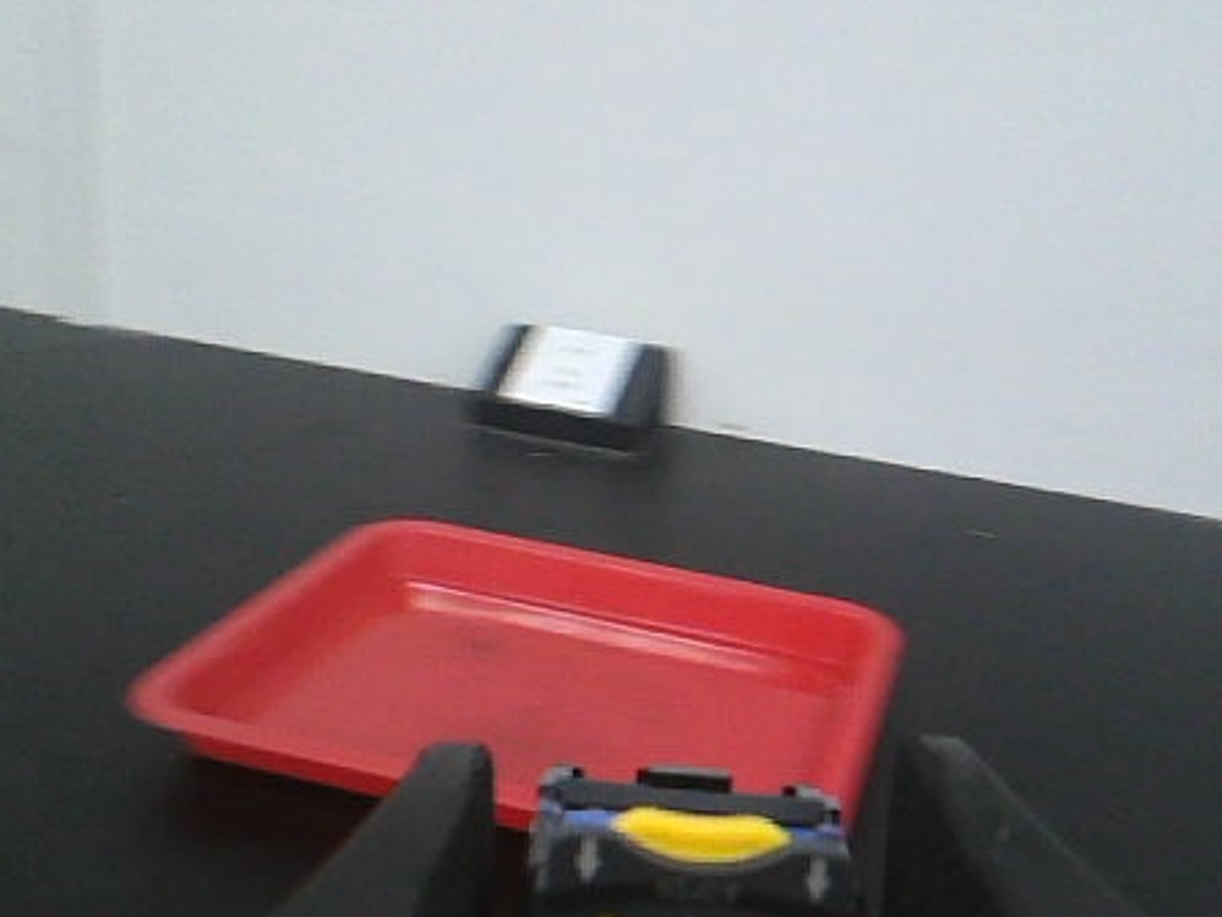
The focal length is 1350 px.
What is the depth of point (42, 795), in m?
0.603
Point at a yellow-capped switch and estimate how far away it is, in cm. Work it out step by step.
Position in the image: (688, 836)
Opposite edges: (617, 829), (788, 843)
Size in the image = √((788 − 617)² + (843 − 829)²) = 172 px
True size ≈ 1.4 cm
Distance = focal length × true size ÷ size in the image = 1350 × 1.4 ÷ 172 = 11.0 cm
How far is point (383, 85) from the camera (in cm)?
113.8
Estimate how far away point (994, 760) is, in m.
0.698
